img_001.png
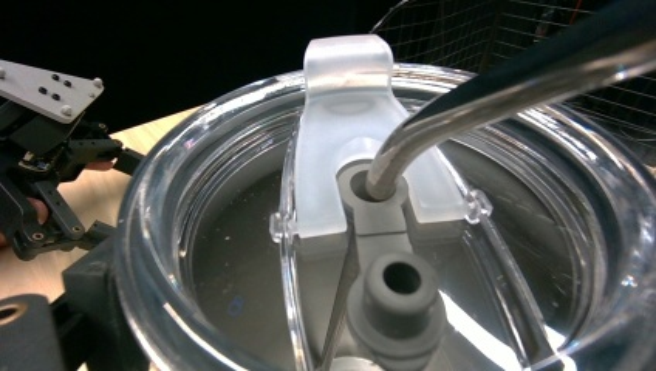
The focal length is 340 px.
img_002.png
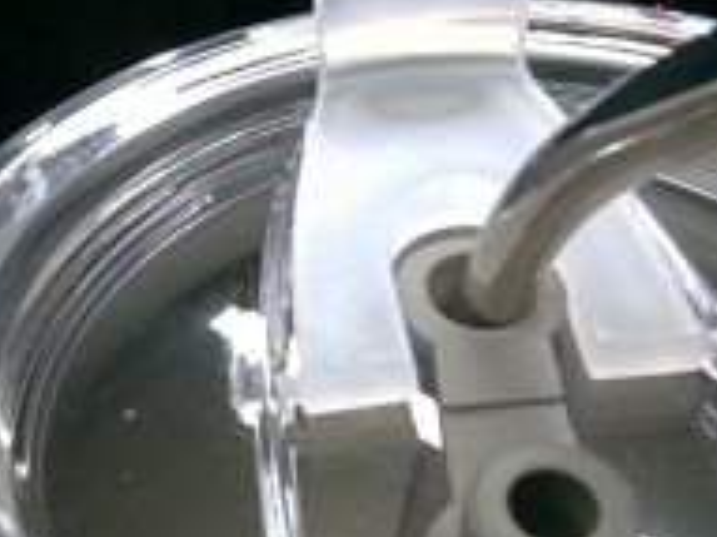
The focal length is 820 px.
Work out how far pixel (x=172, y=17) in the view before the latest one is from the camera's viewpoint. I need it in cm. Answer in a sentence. It's 109.1 cm away.
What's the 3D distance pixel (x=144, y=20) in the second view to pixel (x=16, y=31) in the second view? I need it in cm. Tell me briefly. Approximately 24.8 cm.
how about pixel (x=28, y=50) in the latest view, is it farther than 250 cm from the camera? No
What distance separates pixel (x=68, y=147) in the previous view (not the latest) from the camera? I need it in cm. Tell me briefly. Roughly 26.4 cm.
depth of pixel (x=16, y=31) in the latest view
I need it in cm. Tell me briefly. 139.1 cm.
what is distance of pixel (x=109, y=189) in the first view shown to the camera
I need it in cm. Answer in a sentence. The depth is 33.2 cm.
